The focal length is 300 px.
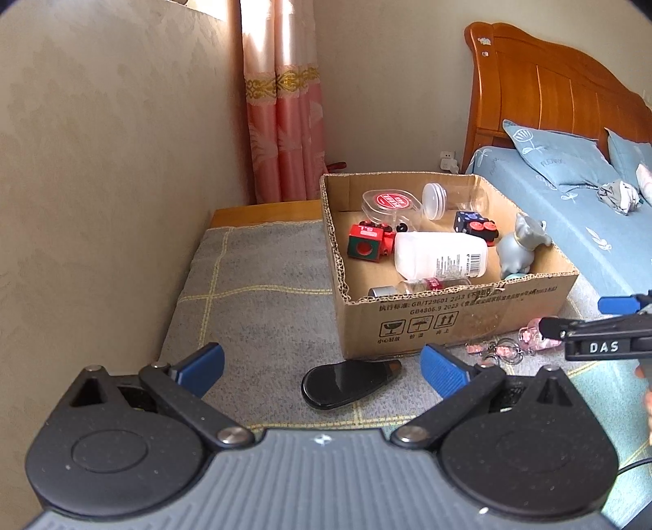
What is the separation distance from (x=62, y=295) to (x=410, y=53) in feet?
4.753

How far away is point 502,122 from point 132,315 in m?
1.476

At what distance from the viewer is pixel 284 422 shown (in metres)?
0.221

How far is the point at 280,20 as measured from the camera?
0.481 metres

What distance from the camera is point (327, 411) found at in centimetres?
22.9

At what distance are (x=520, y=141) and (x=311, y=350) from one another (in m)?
1.305

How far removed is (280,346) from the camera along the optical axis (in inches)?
10.75

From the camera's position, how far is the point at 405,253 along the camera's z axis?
281 mm

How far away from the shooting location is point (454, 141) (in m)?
1.318

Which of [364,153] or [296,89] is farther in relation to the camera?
[364,153]

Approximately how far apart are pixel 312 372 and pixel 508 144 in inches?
55.40

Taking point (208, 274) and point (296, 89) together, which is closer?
point (208, 274)

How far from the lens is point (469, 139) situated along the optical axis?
1194 millimetres

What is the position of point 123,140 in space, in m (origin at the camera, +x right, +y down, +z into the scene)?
(-0.186, -0.124, 0.218)

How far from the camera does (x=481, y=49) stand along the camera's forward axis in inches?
36.25

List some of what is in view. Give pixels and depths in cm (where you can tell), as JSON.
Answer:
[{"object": "clear jar", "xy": [452, 197]}, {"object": "red toy block", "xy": [365, 245], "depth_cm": 32.4}, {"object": "pink keychain", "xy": [530, 338], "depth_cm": 24.9}, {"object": "dark cube", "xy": [474, 224], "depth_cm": 35.7}, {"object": "red label", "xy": [391, 201], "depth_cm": 37.8}, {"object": "wooden headboard", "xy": [549, 94], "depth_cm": 97.3}]

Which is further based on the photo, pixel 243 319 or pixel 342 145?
pixel 342 145

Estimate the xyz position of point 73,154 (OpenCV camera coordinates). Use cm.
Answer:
(-18.2, -8.7, 15.3)
